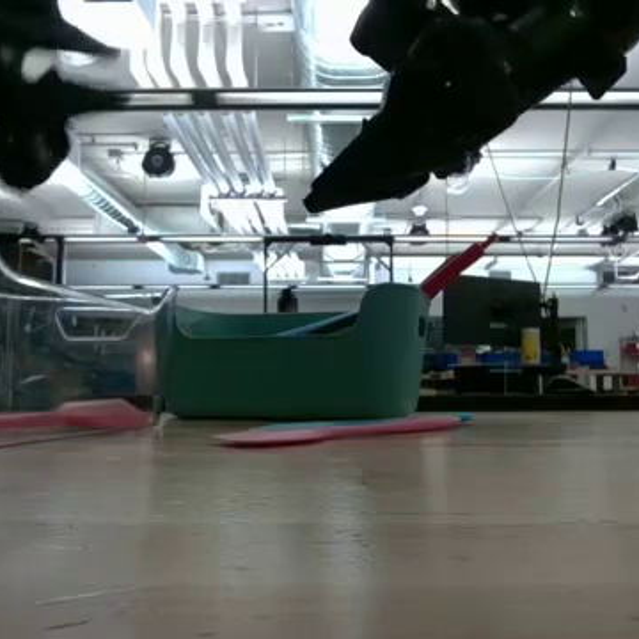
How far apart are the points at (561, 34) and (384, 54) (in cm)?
10.7
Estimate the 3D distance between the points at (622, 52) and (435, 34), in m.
0.162
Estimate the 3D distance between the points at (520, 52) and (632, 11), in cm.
8.1
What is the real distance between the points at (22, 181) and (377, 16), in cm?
26.7
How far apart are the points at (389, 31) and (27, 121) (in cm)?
23.4
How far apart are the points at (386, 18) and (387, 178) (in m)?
0.098
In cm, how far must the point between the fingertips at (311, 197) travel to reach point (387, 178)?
5.6
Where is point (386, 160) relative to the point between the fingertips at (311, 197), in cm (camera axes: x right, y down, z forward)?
4.3, -1.3, -3.5
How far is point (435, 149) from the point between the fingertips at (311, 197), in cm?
8.3
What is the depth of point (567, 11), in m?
0.351
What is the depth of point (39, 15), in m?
0.332
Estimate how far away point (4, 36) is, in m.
0.325
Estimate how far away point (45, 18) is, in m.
0.330
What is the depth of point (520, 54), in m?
0.346
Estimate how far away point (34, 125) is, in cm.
37.2
